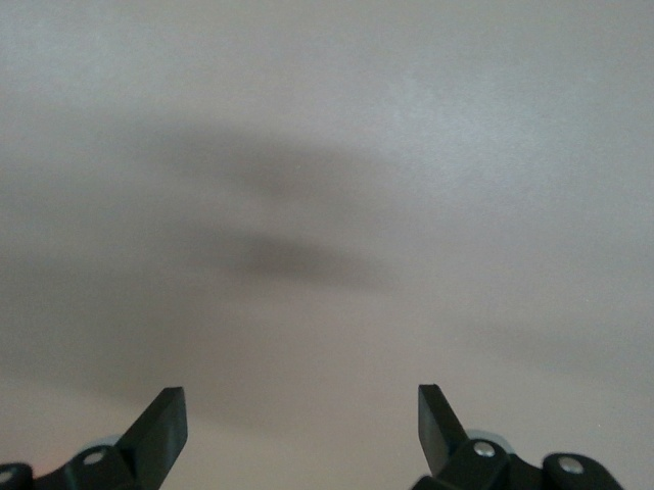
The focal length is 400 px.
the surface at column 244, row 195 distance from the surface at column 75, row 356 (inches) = 9.8
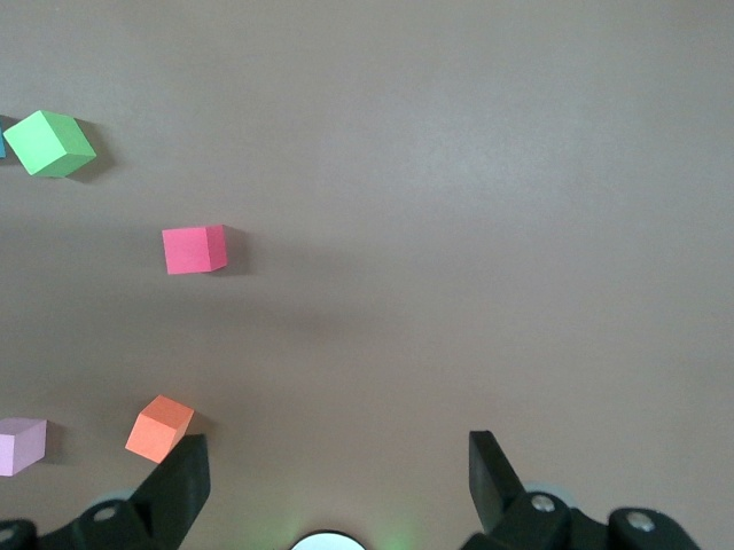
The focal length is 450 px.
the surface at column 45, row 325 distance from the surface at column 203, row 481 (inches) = 27.2
